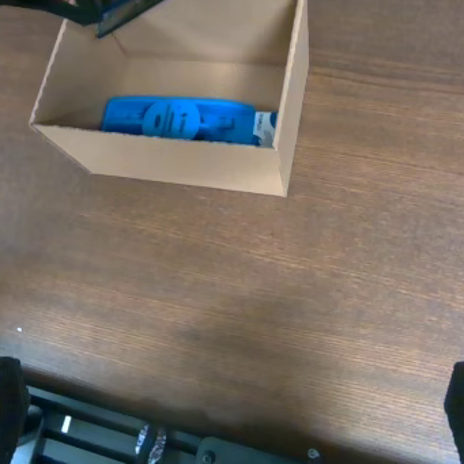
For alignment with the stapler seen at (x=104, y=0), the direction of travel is left.
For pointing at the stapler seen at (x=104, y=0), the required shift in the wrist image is up.
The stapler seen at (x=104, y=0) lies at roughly 11.3 inches from the camera.
